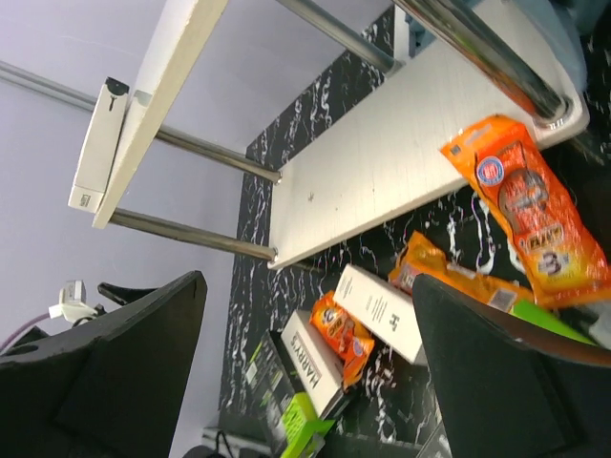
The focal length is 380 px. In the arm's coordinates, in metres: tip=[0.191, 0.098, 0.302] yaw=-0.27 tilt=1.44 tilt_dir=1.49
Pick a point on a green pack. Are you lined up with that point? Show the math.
Green pack: at (293, 428)
Spot straight below the gripper: (605, 350)
Gap right in the picture ≈ -0.374 m
Gap up in the picture ≈ -0.056 m
Picture right, in the arm's axes = (cos(yaw), sin(yaw)) = (cos(-0.27), sin(-0.27)) = (0.964, -0.267)
Picture up, in the arm's axes = (-sin(yaw), cos(yaw)) = (0.267, 0.964)
Move = gap right · picture right + gap up · picture up = -0.374 · (0.964, -0.267) + (-0.056) · (0.267, 0.964) = (-0.375, 0.046) m
Goal = tip + move = (0.191, 0.098) + (-0.375, 0.046) = (-0.184, 0.144) m
Length of the move = √((-0.375)² + 0.046²) = 0.378 m
Lined up (within 0.02 m)? 0.378 ≥ 0.02, so no
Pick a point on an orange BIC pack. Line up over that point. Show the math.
Orange BIC pack: at (495, 153)
Spot straight below the gripper: (605, 350)
Gap right in the picture ≈ -0.004 m
Gap up in the picture ≈ 0.163 m
Picture right, in the arm's axes = (cos(yaw), sin(yaw)) = (cos(-0.27), sin(-0.27)) = (0.964, -0.267)
Picture up, in the arm's axes = (-sin(yaw), cos(yaw)) = (0.267, 0.964)
Move = gap right · picture right + gap up · picture up = -0.004 · (0.964, -0.267) + 0.163 · (0.267, 0.964) = (0.040, 0.158) m
Goal = tip + move = (0.191, 0.098) + (0.040, 0.158) = (0.231, 0.256) m
Length of the move = √(0.040² + 0.158²) = 0.163 m
Lined up before moving (within 0.02 m)? 0.163 ≥ 0.02, so no
